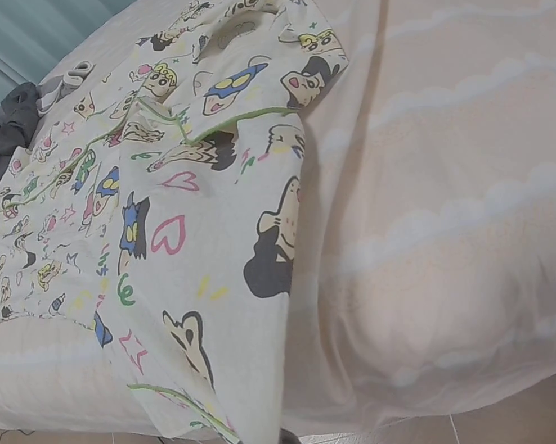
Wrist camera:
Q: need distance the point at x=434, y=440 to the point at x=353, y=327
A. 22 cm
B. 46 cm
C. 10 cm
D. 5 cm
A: B
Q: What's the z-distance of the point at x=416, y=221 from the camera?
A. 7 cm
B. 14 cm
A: B
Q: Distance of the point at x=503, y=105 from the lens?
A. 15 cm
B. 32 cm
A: A
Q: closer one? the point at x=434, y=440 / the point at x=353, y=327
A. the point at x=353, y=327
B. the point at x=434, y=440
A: A
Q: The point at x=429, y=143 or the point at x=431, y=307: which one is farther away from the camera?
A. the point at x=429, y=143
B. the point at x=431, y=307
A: A
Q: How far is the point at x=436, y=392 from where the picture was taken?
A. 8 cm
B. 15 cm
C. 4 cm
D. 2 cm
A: B
